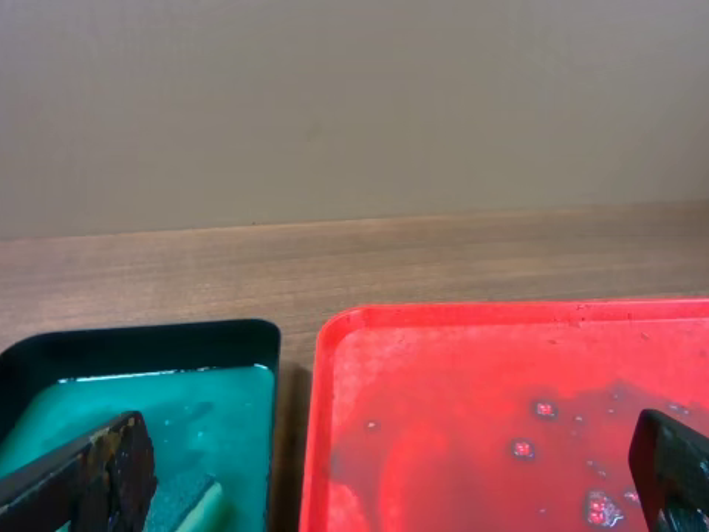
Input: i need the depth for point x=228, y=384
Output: Approximately 35.8 centimeters
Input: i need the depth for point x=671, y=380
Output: Approximately 34.4 centimeters
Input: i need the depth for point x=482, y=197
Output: Approximately 64.3 centimeters
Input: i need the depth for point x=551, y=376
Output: Approximately 35.4 centimeters
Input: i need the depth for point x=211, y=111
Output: Approximately 55.2 centimeters
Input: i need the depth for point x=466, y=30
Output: Approximately 53.9 centimeters
